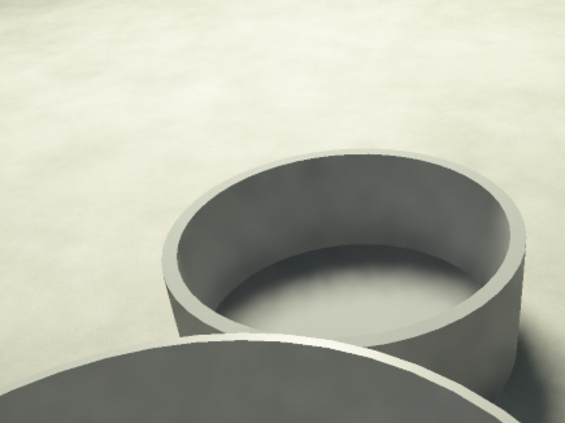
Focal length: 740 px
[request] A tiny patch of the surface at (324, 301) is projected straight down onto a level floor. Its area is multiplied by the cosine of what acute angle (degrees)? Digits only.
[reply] 0
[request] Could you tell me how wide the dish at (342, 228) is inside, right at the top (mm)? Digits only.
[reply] 110
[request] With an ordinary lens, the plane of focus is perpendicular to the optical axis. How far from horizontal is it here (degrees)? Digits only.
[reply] 60
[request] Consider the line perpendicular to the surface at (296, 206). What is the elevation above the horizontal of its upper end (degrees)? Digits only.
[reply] 1
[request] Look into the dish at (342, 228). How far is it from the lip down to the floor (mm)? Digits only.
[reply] 42
